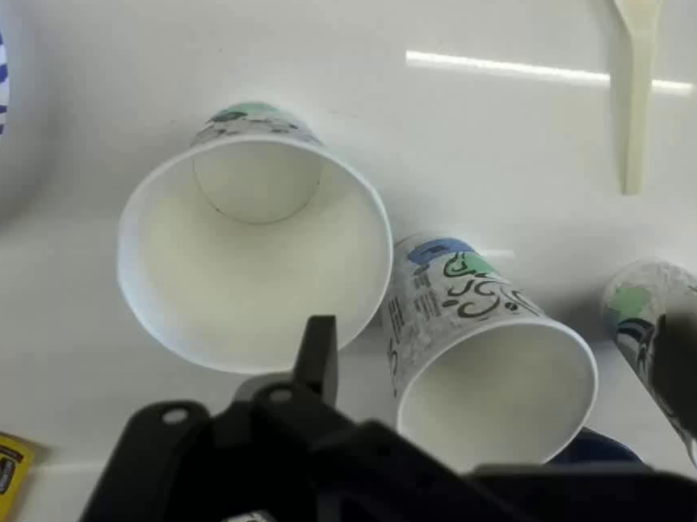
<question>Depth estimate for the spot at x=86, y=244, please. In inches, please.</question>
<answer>12.1</answer>
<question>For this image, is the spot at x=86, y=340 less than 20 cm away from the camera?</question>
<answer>No</answer>
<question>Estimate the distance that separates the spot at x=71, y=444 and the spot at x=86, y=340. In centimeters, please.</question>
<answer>7.7</answer>
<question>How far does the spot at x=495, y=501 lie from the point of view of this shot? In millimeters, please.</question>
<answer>77</answer>
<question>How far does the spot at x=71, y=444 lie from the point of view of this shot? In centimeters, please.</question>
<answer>36.5</answer>
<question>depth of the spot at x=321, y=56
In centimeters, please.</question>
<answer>27.8</answer>
